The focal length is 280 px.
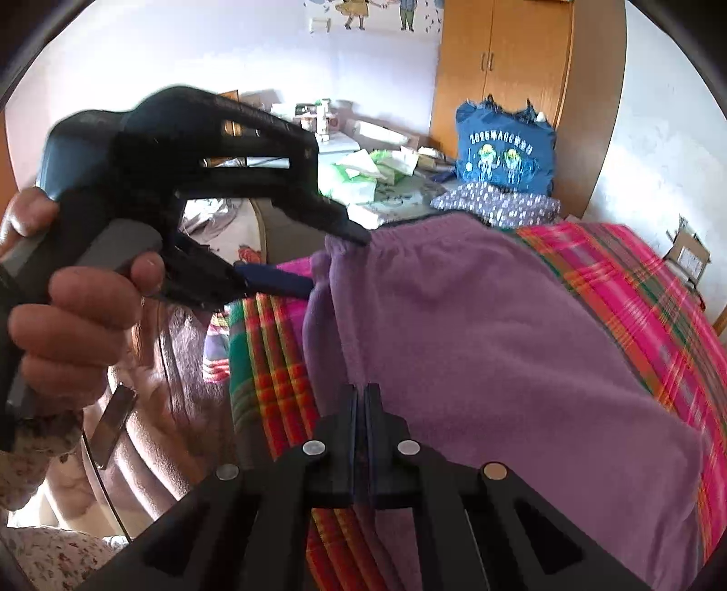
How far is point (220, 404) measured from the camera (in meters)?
0.38

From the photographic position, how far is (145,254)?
85mm

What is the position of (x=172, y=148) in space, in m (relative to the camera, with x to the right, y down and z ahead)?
(-0.074, -0.066, 0.075)

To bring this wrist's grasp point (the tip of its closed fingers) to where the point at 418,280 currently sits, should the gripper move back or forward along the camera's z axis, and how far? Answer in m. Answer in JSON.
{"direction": "forward", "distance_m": 0.030}

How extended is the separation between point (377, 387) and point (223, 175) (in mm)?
112

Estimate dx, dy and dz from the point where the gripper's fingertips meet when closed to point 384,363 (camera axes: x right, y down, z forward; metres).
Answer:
(0.010, -0.015, 0.003)

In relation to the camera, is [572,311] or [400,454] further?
[572,311]

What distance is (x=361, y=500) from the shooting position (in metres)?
0.10

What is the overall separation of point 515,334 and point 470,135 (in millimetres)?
663

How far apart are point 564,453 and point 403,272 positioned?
139 mm

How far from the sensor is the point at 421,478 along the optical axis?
0.205 ft

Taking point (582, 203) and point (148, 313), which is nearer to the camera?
point (148, 313)

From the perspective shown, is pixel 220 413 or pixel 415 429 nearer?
pixel 415 429

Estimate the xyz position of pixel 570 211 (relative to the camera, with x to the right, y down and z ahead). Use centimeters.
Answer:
(105.4, -53.9, 103.5)

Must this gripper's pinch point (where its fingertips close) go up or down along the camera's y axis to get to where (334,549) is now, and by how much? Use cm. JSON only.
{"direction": "down", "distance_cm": 6.3}

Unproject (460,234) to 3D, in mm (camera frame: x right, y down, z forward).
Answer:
(72, -61, 189)

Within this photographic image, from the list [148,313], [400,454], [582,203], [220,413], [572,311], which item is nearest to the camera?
[400,454]

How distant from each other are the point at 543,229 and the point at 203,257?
352 mm

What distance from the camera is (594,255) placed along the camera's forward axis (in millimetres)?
255

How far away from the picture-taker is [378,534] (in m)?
0.09

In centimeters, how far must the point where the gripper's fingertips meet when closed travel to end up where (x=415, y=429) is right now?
3.0

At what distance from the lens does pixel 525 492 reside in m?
0.05

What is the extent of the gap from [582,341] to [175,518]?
0.718 ft

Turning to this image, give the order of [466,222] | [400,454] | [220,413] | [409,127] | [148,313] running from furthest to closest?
[409,127]
[148,313]
[220,413]
[466,222]
[400,454]

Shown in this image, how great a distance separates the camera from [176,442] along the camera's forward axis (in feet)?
1.06

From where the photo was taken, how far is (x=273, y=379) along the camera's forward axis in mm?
147
